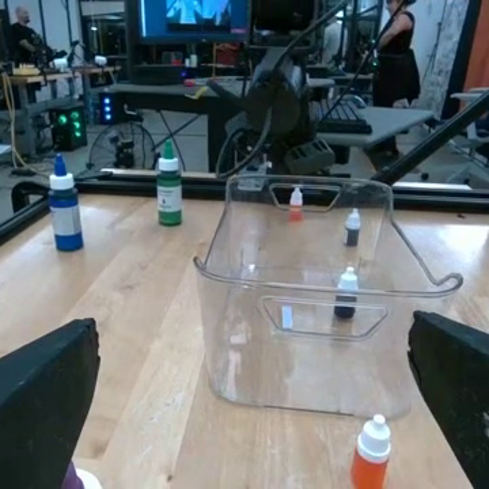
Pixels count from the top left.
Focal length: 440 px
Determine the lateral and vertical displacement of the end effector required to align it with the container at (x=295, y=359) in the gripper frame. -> right: 4.3 centimeters and down: 10.5 centimeters
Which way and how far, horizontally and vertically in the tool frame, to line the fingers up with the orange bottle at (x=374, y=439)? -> right: 7.7 centimeters and down: 12.0 centimeters
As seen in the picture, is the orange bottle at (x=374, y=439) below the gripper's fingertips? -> yes
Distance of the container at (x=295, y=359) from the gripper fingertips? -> 18.0 centimeters
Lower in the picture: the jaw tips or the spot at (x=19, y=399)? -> the spot at (x=19, y=399)
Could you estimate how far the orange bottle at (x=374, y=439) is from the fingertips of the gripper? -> 16.8 centimeters
